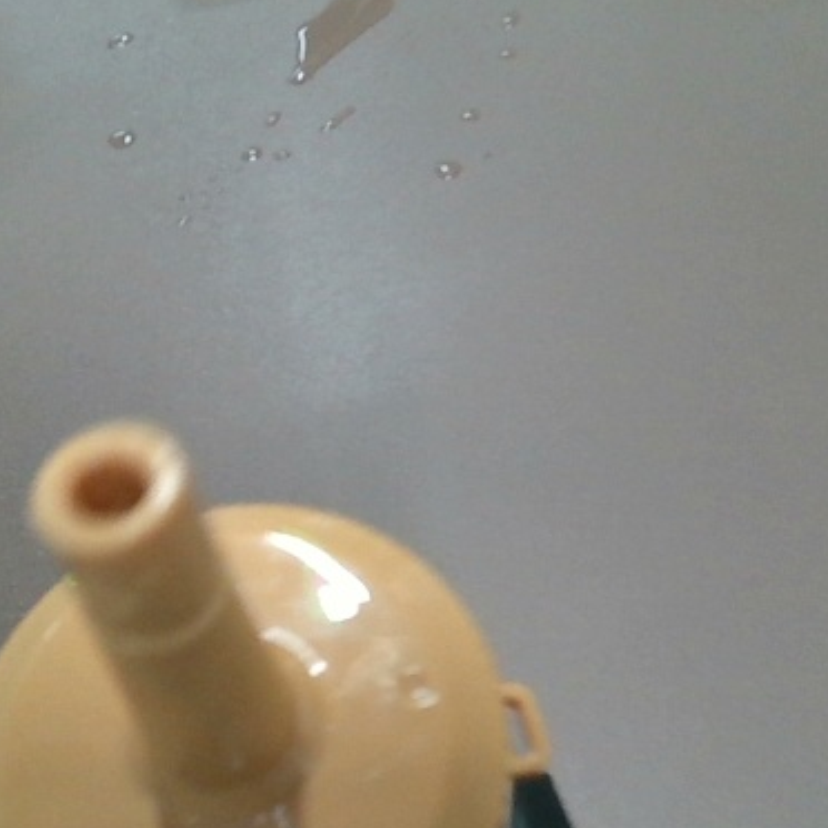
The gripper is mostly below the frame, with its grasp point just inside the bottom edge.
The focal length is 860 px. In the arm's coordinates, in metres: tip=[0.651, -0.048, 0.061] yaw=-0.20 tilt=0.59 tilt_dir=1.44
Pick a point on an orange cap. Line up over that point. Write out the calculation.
Orange cap: at (232, 795)
Where the gripper would land: (322, 802)
Gap right in the image ≈ -0.002 m
Gap up in the image ≈ -0.009 m
Image right, in the arm's axes = (cos(yaw), sin(yaw)) = (cos(-0.20), sin(-0.20)) = (0.980, -0.199)
Image up, in the arm's axes = (-sin(yaw), cos(yaw)) = (0.199, 0.980)
Move = gap right × image right + gap up × image up = -0.002 × (0.980, -0.199) + (-0.009) × (0.199, 0.980) = (-0.004, -0.008) m
Goal = tip + move = (0.651, -0.048) + (-0.004, -0.008) = (0.647, -0.056) m
Length of the move = √((-0.004)² + (-0.008)²) = 0.009 m
Lined up to begin with (within 0.02 m)? 0.009 < 0.02, so yes
